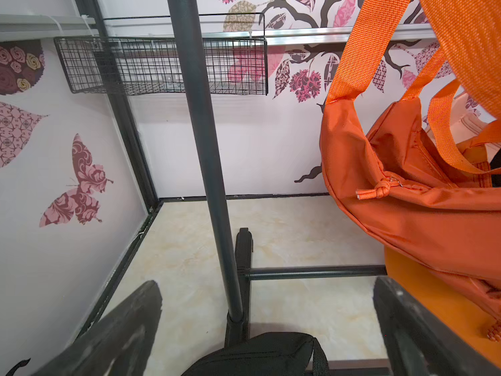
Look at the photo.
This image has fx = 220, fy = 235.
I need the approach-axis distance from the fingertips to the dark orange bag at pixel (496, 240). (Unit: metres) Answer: 0.084 metres.
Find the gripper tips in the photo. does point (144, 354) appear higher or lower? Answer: Lower.
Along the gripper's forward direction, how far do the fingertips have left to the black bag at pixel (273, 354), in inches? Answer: 4.1 inches.
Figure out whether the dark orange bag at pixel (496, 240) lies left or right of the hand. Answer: Right.
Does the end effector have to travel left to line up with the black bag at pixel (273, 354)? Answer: No.
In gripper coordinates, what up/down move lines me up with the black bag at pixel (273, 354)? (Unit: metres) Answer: Down 0.268 metres.
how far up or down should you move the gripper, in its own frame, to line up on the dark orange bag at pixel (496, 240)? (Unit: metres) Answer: Down 0.052 metres.
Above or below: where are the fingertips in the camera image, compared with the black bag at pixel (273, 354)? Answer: Above.
